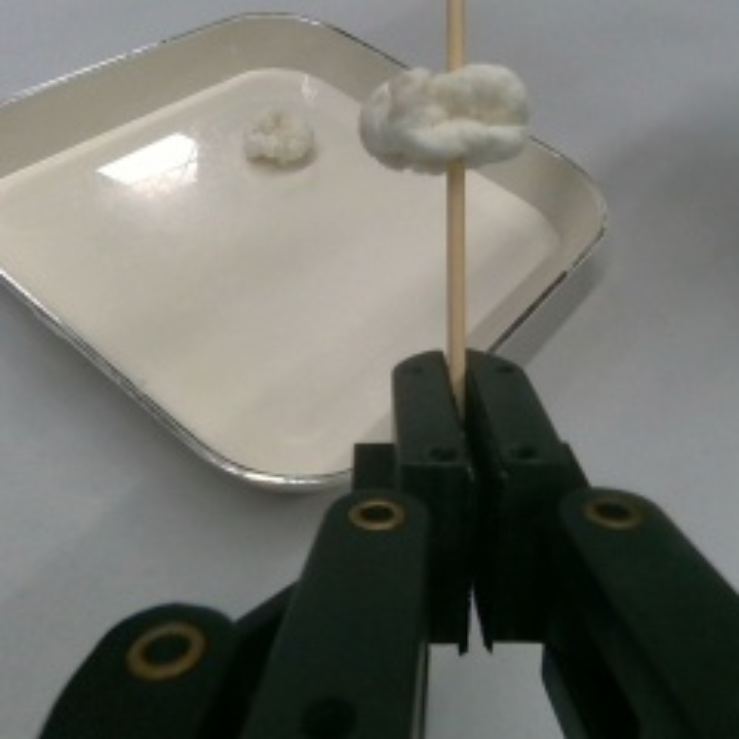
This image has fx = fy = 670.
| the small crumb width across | 2 cm |
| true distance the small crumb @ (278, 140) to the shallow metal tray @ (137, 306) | 7 cm |
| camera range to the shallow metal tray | 17 cm |
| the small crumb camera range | 20 cm |
